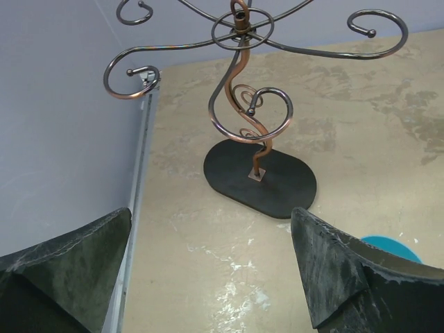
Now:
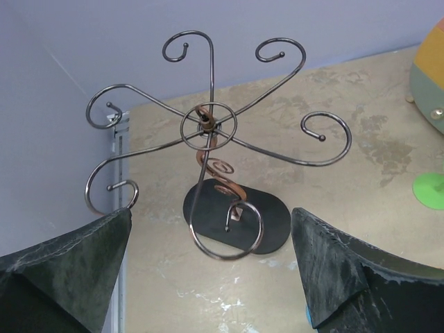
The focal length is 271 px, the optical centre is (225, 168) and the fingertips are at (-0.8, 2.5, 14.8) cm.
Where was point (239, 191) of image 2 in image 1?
[265, 132]
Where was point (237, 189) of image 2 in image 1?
[263, 130]
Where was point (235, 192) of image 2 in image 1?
[260, 132]
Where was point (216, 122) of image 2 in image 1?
[251, 26]
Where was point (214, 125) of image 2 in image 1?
[248, 27]
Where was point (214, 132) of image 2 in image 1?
[247, 35]
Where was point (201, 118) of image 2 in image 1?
[235, 16]
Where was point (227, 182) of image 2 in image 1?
[254, 122]
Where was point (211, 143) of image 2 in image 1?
[243, 56]
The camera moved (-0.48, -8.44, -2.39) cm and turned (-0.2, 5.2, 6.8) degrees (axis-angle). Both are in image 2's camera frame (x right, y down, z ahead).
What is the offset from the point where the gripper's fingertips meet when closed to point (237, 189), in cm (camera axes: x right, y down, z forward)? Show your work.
In image 1: (263, 130)
Lens distortion: small
Corrected for the turn = (263, 130) rotated by (0.2, -5.2, -6.8) degrees = (233, 127)
Shift in y = 127 − 189 = -62 px
Pixels from centre = 127 − 168 = -41 px
Depth = (focal length × move down − pixels from centre × move ahead) / shift = (271 × (-8.44) − (-41) × (-2.39)) / (-62) = (-2287.24 − 97.99) / (-62) = -2385.23 / (-62) = 38.5 cm
Right of the camera = (x − centre x) × depth / focal length = (237 − 225) × 38.5 / 271 = 1.7 cm
Down from the camera = (y − centre y) × depth / focal length = (189 − 168) × 38.5 / 271 = 3.0 cm
From the fingertips = (right, down, depth) − fingertips = (1.7, 3.0, 38.5) − (-0.8, 2.5, 14.8) = (2.5, 0.5, 23.7) cm
Would the fingertips close on that exact spot? no
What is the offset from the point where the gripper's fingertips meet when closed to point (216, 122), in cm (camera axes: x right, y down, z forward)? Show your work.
In image 1: (251, 26)
Lens distortion: small
Corrected for the turn = (251, 26) rotated by (0.2, -5.2, -6.8) degrees = (209, 24)
Shift in y = 24 − 122 = -98 px
Pixels from centre = 24 − 168 = -144 px
Depth = (focal length × move down − pixels from centre × move ahead) / shift = (271 × (-8.44) − (-144) × (-2.39)) / (-98) = (-2287.24 − 344.16) / (-98) = -2631.4 / (-98) = 26.9 cm
Right of the camera = (x − centre x) × depth / focal length = (216 − 225) × 26.9 / 271 = -0.9 cm
Down from the camera = (y − centre y) × depth / focal length = (122 − 168) × 26.9 / 271 = -4.6 cm
From the fingertips = (right, down, depth) − fingertips = (-0.9, -4.6, 26.9) − (-0.8, 2.5, 14.8) = (-0.1, -7.1, 12.1) cm
Would the fingertips close on that exact spot? no
